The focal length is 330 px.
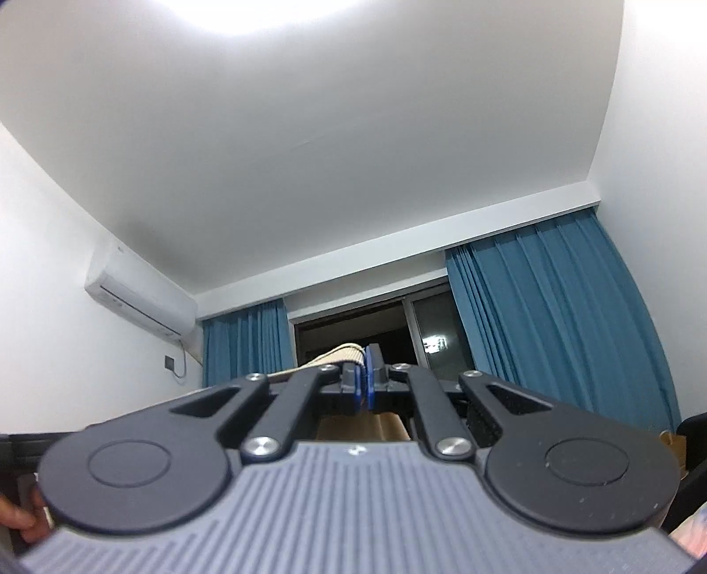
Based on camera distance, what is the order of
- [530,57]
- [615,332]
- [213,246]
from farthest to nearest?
1. [213,246]
2. [615,332]
3. [530,57]

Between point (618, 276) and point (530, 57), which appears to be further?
point (618, 276)

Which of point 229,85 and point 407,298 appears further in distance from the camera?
point 407,298

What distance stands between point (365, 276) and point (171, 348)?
151.5 cm

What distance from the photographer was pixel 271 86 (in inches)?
47.74

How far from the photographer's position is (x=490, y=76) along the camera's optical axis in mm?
1260

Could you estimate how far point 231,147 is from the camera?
144.1 centimetres

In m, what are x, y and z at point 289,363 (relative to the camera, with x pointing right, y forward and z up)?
(-0.481, 2.174, -0.602)

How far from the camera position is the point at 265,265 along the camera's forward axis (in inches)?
90.25

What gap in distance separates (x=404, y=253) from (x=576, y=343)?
3.961 ft

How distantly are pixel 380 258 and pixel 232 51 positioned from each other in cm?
150.2

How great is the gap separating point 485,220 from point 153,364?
2.396 meters

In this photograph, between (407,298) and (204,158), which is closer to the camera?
(204,158)

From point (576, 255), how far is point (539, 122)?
2.799ft

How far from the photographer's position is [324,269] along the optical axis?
220.8 cm

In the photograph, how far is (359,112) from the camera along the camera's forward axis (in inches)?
55.28

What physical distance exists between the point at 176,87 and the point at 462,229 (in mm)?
1820

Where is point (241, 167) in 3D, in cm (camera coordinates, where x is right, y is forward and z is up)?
(-61.1, 156.2, 56.4)

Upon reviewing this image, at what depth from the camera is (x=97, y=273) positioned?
1.373 meters

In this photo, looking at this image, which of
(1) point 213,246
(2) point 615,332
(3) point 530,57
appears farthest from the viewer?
(1) point 213,246

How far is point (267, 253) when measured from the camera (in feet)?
7.188

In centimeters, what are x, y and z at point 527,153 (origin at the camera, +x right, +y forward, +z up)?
(101.4, 169.1, 73.9)

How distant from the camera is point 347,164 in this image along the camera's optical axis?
1668 mm
